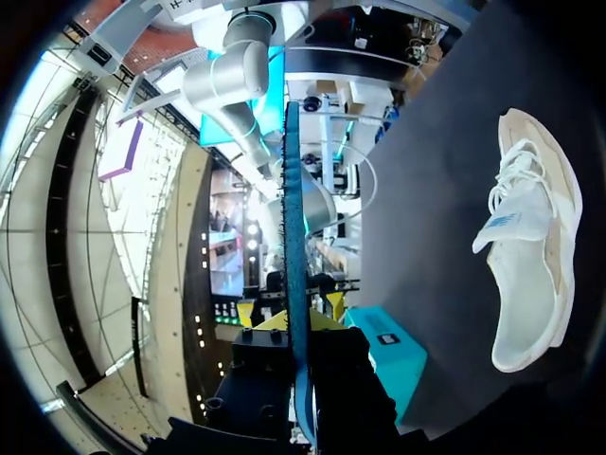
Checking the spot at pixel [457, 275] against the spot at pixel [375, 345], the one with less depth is the spot at pixel [457, 275].
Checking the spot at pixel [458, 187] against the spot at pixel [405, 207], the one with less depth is the spot at pixel [458, 187].
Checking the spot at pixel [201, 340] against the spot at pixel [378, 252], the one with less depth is the spot at pixel [378, 252].
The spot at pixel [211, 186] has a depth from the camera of 6.161 metres.
